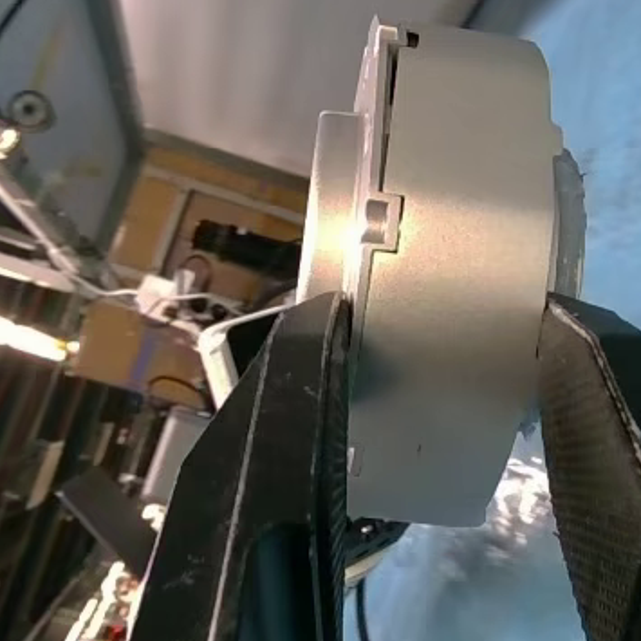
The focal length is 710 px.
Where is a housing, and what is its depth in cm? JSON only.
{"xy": [461, 197], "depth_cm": 9.7}
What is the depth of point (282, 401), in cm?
7.3
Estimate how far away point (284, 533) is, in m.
0.062
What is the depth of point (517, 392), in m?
0.097
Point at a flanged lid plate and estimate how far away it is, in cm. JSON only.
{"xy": [342, 215], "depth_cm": 10.3}
